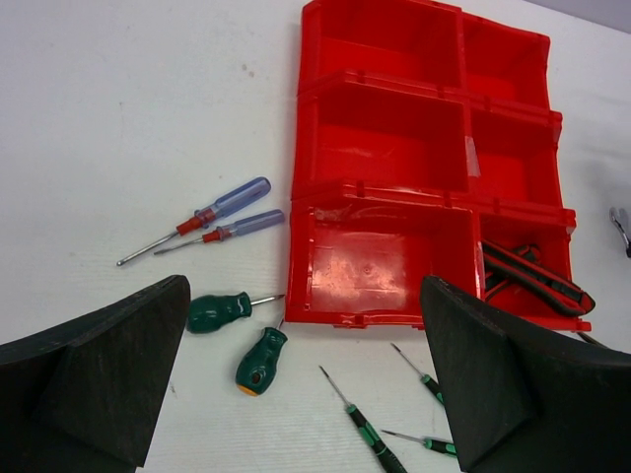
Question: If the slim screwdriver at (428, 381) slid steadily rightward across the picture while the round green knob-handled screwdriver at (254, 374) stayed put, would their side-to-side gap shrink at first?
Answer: No

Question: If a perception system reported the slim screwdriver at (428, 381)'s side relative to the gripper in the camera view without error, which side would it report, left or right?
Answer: Right

